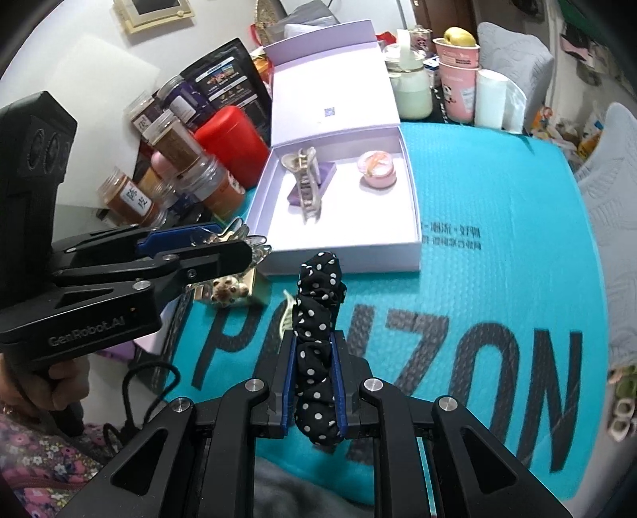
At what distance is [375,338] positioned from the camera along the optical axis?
0.255 m

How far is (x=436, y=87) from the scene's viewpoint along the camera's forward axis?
0.452 m

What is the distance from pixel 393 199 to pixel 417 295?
145 mm

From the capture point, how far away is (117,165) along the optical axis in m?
0.293

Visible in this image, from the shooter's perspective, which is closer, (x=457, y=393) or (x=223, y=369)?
(x=457, y=393)

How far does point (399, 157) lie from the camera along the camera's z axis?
0.358m

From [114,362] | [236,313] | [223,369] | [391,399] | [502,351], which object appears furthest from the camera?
[114,362]

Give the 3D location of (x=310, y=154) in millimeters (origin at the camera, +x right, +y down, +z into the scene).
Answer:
(-5, -166, 320)

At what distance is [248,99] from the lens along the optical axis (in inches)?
15.45

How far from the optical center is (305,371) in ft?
0.325

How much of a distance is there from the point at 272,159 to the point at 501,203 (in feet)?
1.225

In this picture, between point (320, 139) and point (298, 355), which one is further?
point (320, 139)

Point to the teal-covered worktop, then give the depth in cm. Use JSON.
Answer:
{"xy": [498, 223], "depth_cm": 25.6}

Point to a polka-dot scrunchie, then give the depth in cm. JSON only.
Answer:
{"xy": [317, 339], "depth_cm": 11.1}

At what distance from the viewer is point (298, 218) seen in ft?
1.204

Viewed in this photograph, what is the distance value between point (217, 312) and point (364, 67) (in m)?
0.489

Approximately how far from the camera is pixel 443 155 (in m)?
0.329

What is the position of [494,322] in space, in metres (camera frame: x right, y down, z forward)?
(0.200, 0.056, 0.214)

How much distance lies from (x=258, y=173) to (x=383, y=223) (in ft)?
0.850
